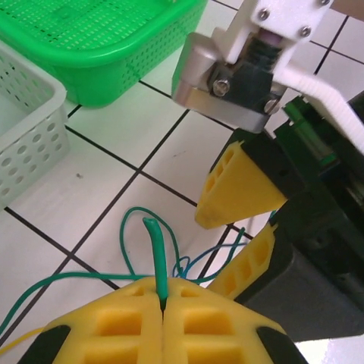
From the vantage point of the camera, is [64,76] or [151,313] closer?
[151,313]

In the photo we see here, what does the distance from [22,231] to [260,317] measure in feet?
0.776

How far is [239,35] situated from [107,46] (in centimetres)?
16.3

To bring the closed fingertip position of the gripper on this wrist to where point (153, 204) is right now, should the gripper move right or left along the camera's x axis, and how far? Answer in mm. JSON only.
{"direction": "left", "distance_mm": 21}

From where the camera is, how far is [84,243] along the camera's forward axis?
24.9cm

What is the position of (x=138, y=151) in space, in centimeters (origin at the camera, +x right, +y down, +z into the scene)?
(-4.3, -3.1, 30.0)

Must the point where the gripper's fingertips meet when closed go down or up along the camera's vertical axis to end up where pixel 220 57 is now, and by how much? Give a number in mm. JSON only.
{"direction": "up", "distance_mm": 77}

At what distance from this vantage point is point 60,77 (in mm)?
256

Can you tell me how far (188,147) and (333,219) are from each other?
0.215 metres

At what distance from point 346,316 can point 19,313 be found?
21.6 cm

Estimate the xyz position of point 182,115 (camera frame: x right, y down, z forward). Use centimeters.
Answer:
(0.0, -7.2, 32.9)

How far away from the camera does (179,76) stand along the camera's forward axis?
0.107 meters

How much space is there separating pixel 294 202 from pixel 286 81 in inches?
1.86

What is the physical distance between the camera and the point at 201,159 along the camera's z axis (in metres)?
0.305

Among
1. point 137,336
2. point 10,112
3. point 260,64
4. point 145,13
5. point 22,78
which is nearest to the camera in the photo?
point 137,336

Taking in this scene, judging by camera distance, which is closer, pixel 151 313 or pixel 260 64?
pixel 151 313

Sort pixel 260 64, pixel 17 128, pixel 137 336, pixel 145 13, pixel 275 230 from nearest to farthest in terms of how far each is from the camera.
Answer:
pixel 137 336 < pixel 260 64 < pixel 275 230 < pixel 17 128 < pixel 145 13

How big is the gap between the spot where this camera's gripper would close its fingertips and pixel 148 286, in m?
0.011

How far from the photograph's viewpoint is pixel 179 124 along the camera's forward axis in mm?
323

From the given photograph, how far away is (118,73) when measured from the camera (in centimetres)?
27.5

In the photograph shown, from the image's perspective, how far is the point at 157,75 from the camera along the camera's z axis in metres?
0.353

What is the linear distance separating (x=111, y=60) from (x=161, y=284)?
0.200 m

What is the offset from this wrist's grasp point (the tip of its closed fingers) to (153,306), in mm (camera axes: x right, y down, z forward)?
(-1, -4, -21)

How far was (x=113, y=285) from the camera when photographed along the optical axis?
9.33 inches

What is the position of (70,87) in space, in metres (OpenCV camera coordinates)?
(-0.104, -0.089, 0.274)

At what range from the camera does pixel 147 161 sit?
296 millimetres

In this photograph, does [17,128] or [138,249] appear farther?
[138,249]
